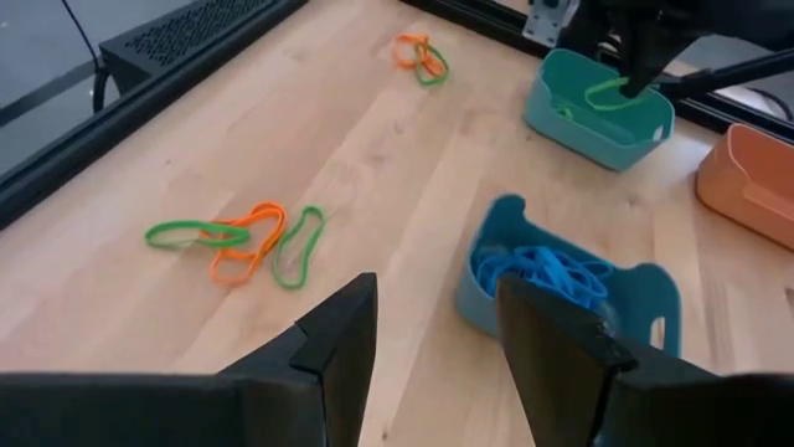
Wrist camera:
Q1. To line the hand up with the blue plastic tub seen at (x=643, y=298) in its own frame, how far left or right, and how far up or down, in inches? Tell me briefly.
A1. Go 7.1 inches to the right and 4.1 inches down.

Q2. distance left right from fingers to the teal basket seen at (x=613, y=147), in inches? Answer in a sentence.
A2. For the fingers to line up with the teal basket seen at (x=613, y=147), the hand should shift 8.6 inches to the right.

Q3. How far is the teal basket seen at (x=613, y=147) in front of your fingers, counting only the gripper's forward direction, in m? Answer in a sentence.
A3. In the pointing direction, the distance still to close between the jaws and the teal basket seen at (x=613, y=147) is 0.340 meters.

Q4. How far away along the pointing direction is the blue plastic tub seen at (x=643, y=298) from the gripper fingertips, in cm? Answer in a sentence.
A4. Projected onto the approach axis, the distance from the fingertips to the blue plastic tub seen at (x=643, y=298) comes to 18.1 centimeters.

